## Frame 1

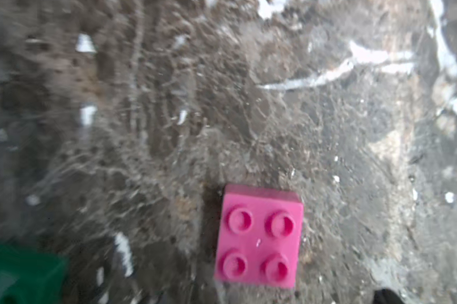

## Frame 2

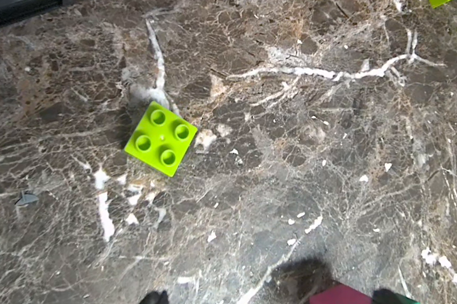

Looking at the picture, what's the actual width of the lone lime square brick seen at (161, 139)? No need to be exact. About 3 cm across.
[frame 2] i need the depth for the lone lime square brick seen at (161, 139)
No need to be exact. 21 cm, roughly.
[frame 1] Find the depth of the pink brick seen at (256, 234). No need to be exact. It's about 14 cm away.
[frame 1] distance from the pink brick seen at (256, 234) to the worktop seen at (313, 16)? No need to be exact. I'd say 9 cm.
